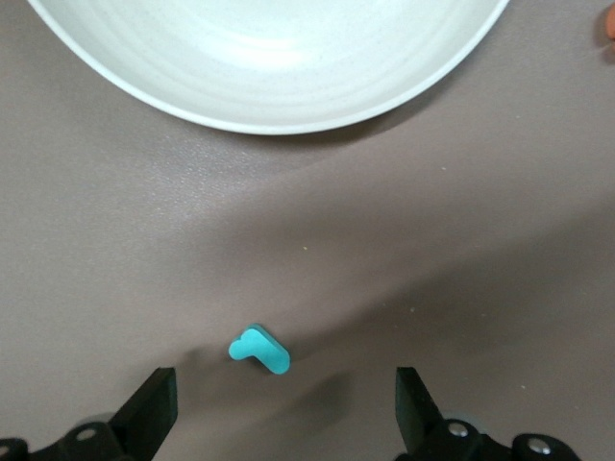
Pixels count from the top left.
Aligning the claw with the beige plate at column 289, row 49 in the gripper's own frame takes 0.2 cm right and 14.0 cm up.
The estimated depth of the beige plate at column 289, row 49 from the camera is 15.6 cm.
